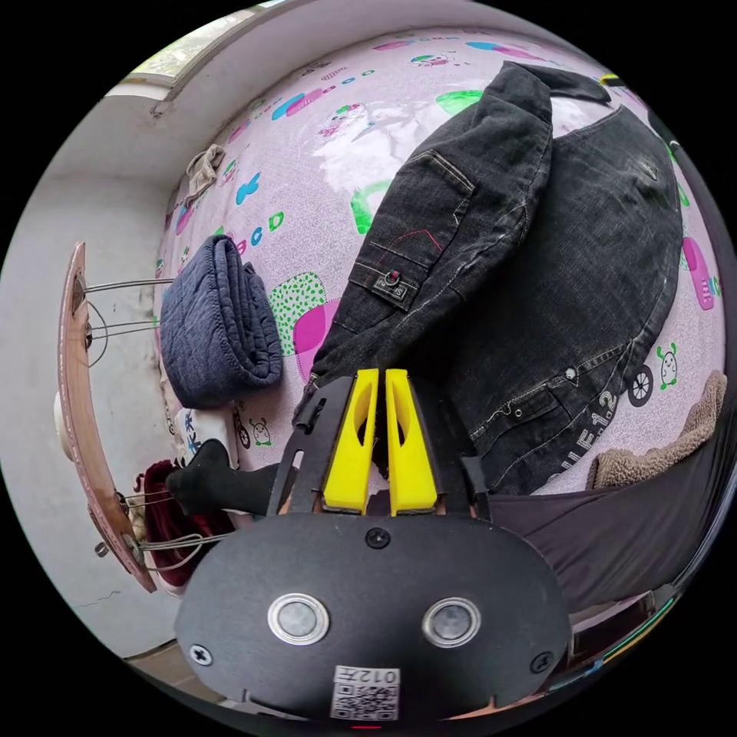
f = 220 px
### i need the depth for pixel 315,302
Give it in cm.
I'd estimate 26.2 cm.

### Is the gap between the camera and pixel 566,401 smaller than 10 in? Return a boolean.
True

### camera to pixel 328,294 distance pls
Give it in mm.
It's 253 mm away.

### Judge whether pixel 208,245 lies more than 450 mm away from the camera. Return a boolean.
False

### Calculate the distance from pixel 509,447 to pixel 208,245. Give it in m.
It's about 0.422 m.

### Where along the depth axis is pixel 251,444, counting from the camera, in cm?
34.9 cm or so.

